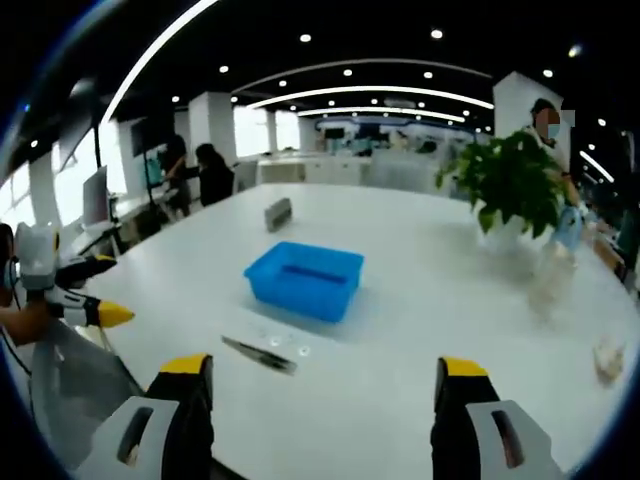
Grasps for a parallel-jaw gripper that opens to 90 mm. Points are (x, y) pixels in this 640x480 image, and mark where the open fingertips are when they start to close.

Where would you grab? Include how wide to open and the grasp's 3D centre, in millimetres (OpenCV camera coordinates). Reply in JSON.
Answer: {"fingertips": [[330, 292], [362, 315]], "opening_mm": 64, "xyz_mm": [32, 71, 295]}

